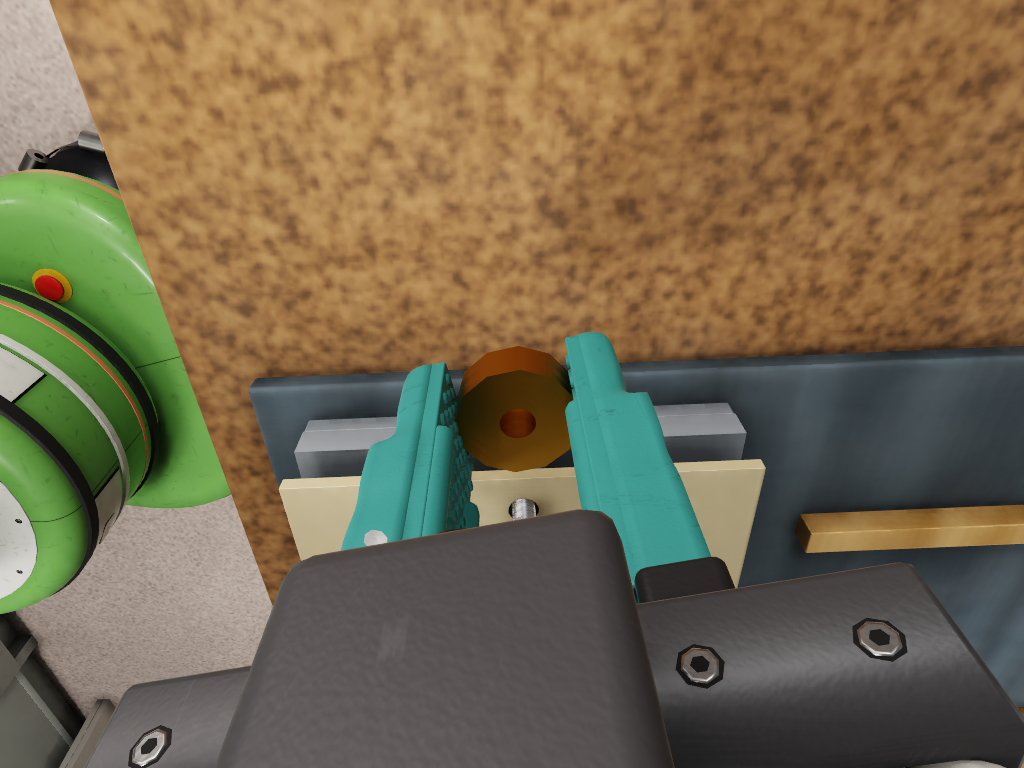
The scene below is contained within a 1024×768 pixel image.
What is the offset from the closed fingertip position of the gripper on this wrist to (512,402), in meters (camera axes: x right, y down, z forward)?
(-0.001, 0.001, -0.014)

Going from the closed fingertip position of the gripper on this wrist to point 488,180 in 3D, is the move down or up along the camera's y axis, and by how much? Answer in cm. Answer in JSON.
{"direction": "up", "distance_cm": 6.8}

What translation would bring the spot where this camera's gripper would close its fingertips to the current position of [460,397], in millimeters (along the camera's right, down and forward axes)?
(-13, 0, -11)

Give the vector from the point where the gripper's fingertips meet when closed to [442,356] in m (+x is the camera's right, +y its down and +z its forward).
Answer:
(-0.027, -0.013, 0.075)

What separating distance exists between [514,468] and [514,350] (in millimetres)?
30

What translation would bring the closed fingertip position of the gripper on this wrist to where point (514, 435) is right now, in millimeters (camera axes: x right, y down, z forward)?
(0, 10, -7)

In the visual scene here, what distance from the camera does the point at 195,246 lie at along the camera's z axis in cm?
20.8

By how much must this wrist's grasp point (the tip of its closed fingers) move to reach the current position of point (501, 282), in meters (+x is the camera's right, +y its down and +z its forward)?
(-0.005, -0.038, 0.059)

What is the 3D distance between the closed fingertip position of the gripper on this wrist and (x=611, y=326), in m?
0.082

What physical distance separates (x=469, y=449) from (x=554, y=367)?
29mm

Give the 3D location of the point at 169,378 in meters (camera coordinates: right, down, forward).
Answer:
(-0.488, -0.008, 0.884)

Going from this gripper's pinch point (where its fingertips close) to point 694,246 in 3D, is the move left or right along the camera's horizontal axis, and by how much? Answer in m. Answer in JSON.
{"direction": "right", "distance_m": 0.061}

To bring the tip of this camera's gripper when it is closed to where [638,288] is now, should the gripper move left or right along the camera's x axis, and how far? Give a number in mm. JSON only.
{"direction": "right", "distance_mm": 44}

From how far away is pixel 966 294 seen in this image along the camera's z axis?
0.225 meters

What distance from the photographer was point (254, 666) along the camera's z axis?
4.9 cm

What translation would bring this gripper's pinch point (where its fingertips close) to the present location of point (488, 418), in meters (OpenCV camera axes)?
(-0.007, 0.005, -0.012)

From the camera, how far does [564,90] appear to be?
185mm

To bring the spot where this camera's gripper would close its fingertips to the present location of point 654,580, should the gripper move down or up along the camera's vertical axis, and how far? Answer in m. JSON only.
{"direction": "down", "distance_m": 0.024}

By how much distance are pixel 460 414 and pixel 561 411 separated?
0.024 meters

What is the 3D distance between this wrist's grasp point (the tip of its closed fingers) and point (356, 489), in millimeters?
76
